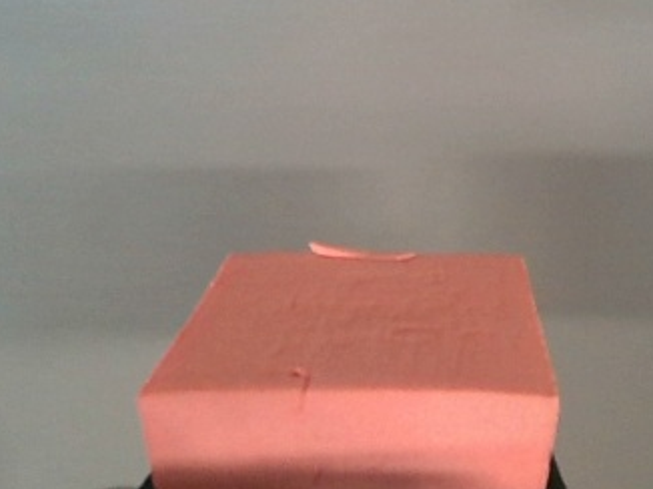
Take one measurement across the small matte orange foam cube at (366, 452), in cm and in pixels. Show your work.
Actual size ≈ 6.1 cm
Edge pixels: (149, 452), (549, 452)
Size in the image = 549 − 149 = 400 px
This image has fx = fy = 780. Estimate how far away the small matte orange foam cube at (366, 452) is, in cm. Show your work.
Distance = focal length × actual size / size in the image = 780 × 6.1 / 400 = 11.9 cm
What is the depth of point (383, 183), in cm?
27.3
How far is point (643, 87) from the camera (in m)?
0.253
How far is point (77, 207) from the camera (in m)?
0.287
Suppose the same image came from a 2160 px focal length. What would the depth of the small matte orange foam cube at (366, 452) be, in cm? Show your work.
Distance = focal length × actual size / size in the image = 2160 × 6.1 / 400 = 32.9 cm
